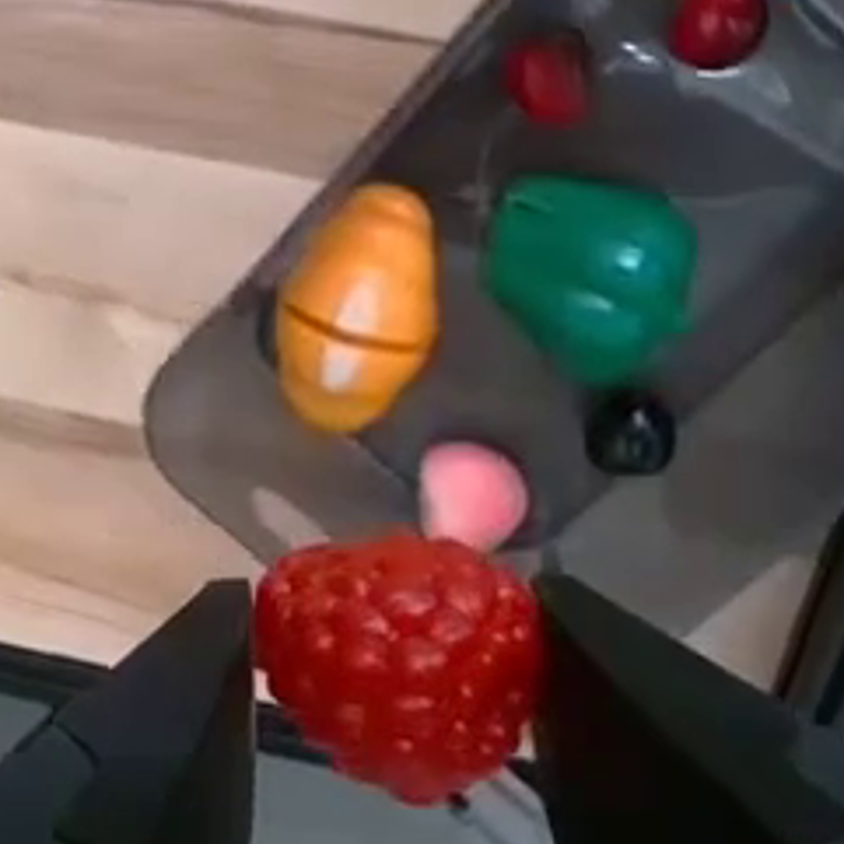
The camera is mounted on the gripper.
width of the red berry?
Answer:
2.7cm
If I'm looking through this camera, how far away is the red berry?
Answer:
9.6cm
